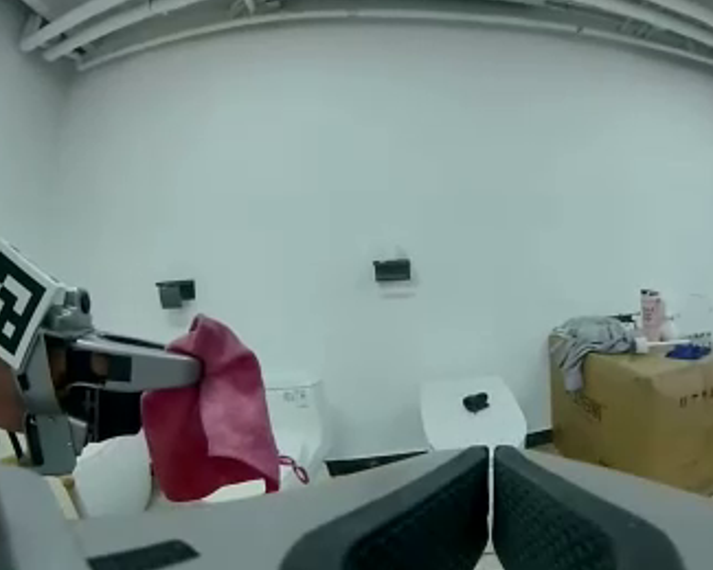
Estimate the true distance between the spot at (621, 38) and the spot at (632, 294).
165 centimeters
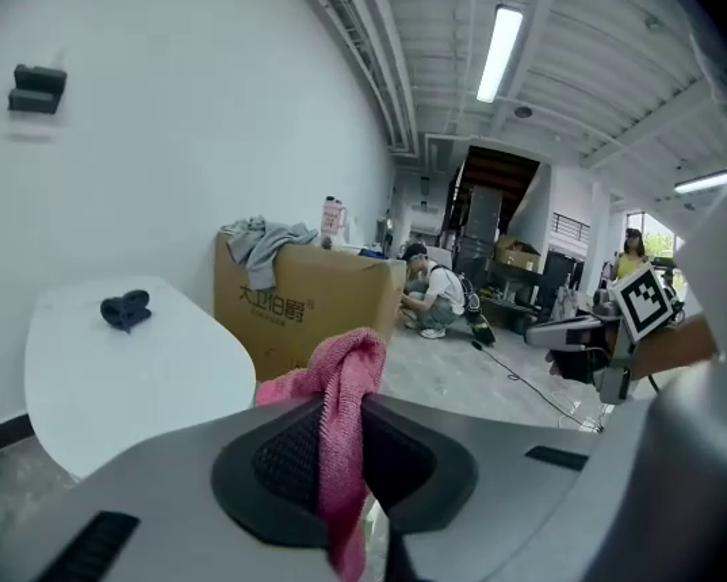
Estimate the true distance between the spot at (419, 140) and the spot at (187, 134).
342 centimeters
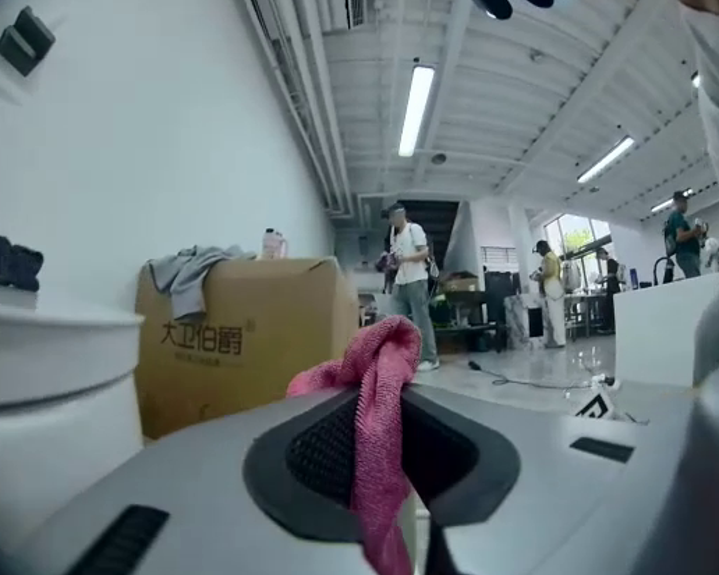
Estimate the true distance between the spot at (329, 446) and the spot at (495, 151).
375 centimeters
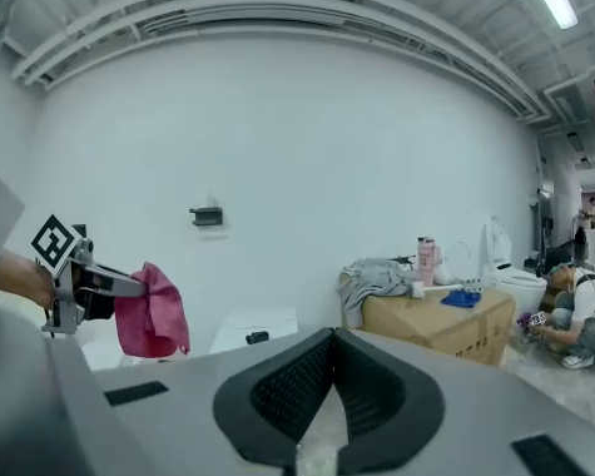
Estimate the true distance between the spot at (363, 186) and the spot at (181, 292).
138 centimeters
